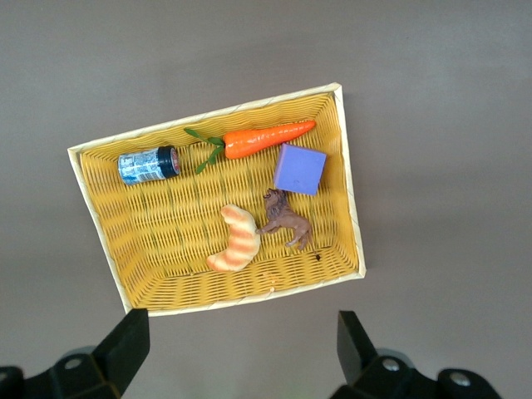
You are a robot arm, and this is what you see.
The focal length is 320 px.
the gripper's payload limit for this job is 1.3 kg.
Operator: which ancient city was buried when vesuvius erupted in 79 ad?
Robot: pompeii, along with herculaneum
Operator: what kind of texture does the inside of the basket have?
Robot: a woven, wicker-like texture
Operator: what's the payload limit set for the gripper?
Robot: the payload limit is 1.3 kg.
Operator: What's the forward offset of the yellow basket at (349, 209) from the fingertips along the tool axis? Use a full sentence.
Robot: The remaining forward travel before the fingers are even with the yellow basket at (349, 209) is 30.6 cm.
Operator: In the image from the wrist camera, what shift lines the gripper up on the yellow basket at (349, 209)? Use a full sentence.
Robot: Lining the jaws up with the yellow basket at (349, 209) requires a translation of 13.2 cm to the right and 1.2 cm up.
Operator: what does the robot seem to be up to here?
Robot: it looks like it's getting ready to pick something out of the basket or put something in it.
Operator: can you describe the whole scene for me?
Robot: a yellow woven basket with a pale rim sits on a plain grey surface, seen from above. inside are a carrot, a small can-like cylinder, a purple block, a brown animal figure and a curved, striped bread-like item. two dark gripper fingers show at the bottom of the view.
